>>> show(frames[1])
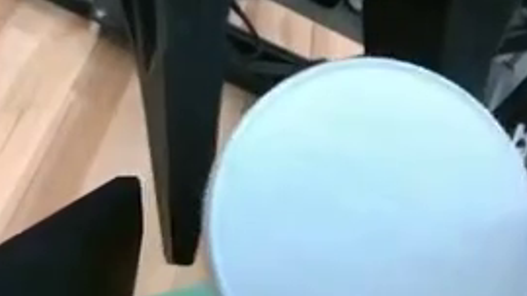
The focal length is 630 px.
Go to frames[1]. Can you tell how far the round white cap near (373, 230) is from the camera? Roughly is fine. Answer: 3 inches
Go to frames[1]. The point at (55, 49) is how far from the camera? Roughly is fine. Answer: 22 inches
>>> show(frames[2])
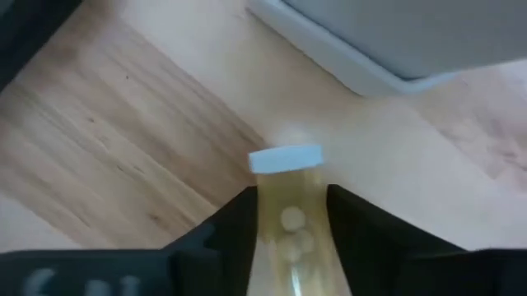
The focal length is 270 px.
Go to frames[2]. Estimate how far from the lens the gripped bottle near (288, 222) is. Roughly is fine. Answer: 4 inches
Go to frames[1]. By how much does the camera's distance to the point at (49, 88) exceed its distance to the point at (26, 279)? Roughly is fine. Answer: 18 inches
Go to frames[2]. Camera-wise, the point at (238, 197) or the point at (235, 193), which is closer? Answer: the point at (238, 197)
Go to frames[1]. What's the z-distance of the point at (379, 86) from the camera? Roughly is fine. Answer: 3 inches
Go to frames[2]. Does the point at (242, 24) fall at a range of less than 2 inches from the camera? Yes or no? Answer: no
